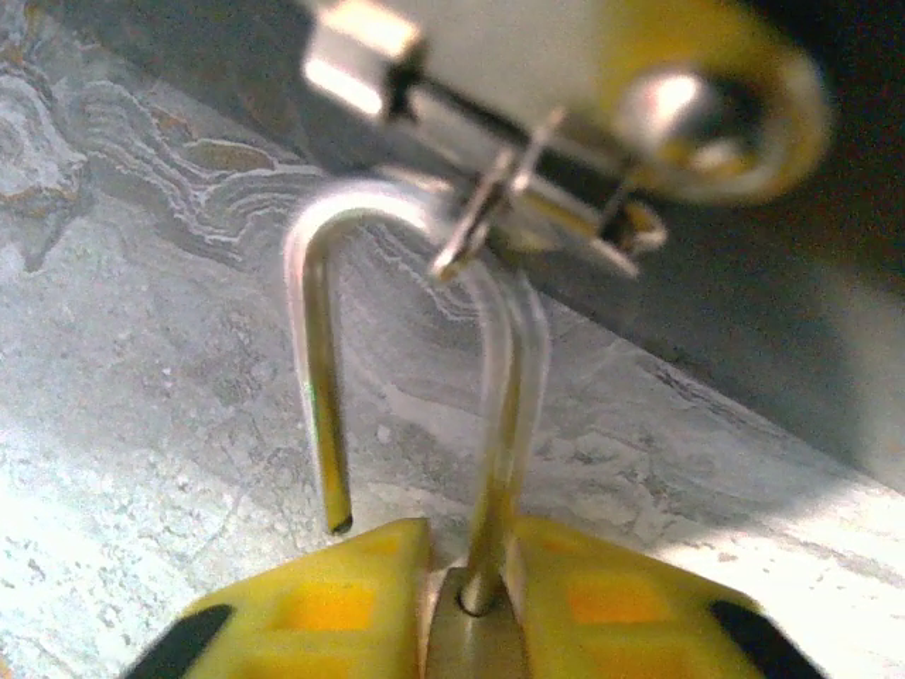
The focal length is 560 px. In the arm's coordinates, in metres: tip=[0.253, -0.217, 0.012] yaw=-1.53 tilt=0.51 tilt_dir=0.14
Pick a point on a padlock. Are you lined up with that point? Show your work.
Padlock: pixel (473, 644)
Where the gripper would land: (467, 548)
Error right in the picture ≈ 0.001 m
Error up in the picture ≈ -0.014 m
Picture right, in the arm's axes = (cos(yaw), sin(yaw)) = (cos(-1.53), sin(-1.53)) = (0.041, -0.999)
Picture up, in the arm's axes = (-sin(yaw), cos(yaw)) = (0.999, 0.041)
Move = error right * picture right + error up * picture up = 0.001 * (0.041, -0.999) + (-0.014) * (0.999, 0.041) = (-0.014, -0.002) m
New position = tip + move = (0.253, -0.217) + (-0.014, -0.002) = (0.239, -0.219) m
Distance to move = sqrt((-0.014)^2 + (-0.002)^2) = 0.014 m
Lined up (within 0.02 m)? 0.014 < 0.02, so yes
